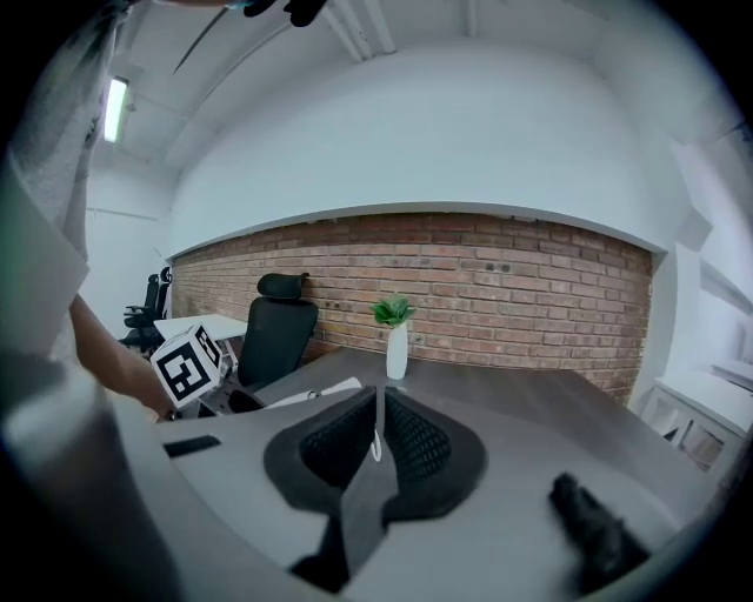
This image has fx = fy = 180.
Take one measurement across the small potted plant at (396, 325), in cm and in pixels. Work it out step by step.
True span ≈ 24.7 cm
Edges: (390, 297), (406, 364)
Span in the image = √((406 - 390)² + (364 - 297)²) = 69 px
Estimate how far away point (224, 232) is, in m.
1.091
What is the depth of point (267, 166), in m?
0.919
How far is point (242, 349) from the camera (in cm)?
87.6
